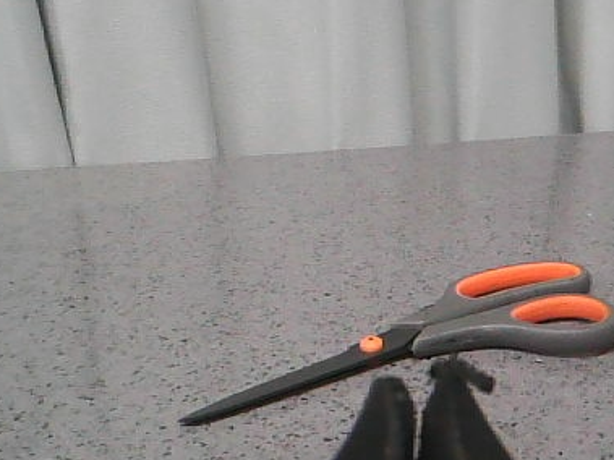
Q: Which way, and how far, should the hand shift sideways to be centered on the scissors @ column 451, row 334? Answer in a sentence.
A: That's 1.7 cm to the right.
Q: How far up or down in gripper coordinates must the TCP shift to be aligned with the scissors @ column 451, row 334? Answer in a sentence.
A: Go 9.8 cm down.
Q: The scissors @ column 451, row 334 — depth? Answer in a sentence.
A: The depth is 34.0 cm.
